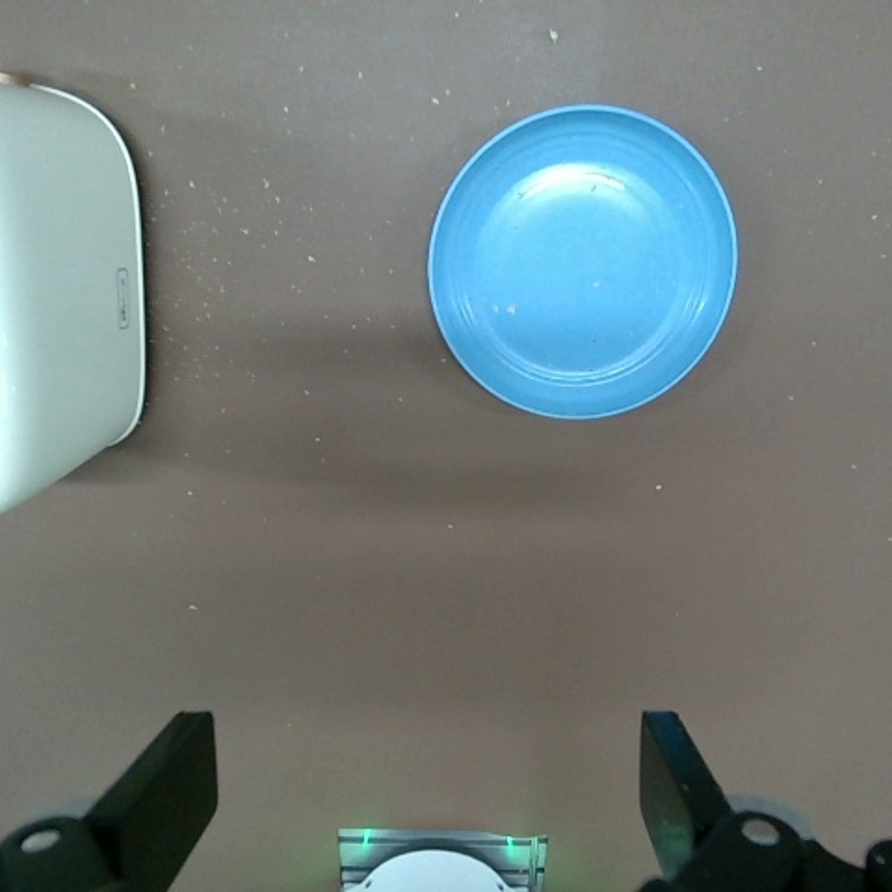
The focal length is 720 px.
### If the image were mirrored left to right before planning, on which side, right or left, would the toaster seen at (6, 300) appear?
right

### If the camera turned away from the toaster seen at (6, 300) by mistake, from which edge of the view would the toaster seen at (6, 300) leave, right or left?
left

